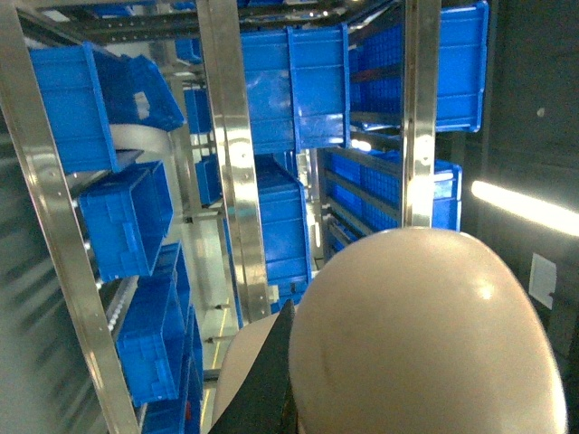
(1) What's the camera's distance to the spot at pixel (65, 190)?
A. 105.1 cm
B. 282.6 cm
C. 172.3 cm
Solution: A.
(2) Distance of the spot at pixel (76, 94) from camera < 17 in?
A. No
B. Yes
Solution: A.
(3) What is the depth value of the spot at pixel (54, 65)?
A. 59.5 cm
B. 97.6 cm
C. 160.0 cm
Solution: B.
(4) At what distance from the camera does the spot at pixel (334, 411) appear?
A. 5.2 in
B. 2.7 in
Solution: B.
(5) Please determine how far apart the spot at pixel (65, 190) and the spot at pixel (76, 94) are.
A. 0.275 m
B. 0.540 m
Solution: A.
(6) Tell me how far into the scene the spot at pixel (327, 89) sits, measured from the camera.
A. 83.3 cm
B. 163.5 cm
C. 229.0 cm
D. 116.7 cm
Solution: D.
